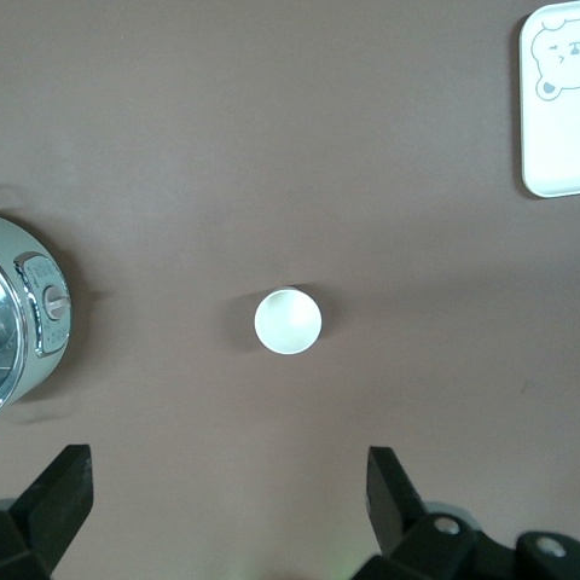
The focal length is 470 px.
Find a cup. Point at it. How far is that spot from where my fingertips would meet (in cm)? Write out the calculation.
Where the fingertips would meet: at (229, 472), depth ≈ 16.4 cm
Cup: at (288, 319), depth ≈ 54.6 cm
Forward = object depth - fingertip depth = 54.6 - 16.4 = 38.2 cm
Right of the fingertips ≈ 4.4 cm
Down from the fingertips ≈ -3.4 cm
Total distance = √(forward² + right² + down²) = √(38.2² + 4.4² + (-3.4)²) = 38.6 cm
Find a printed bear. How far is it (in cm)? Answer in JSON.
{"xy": [573, 53], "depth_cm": 55.9}
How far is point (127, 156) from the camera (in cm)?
59.3
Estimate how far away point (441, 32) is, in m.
0.560
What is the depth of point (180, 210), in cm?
60.4
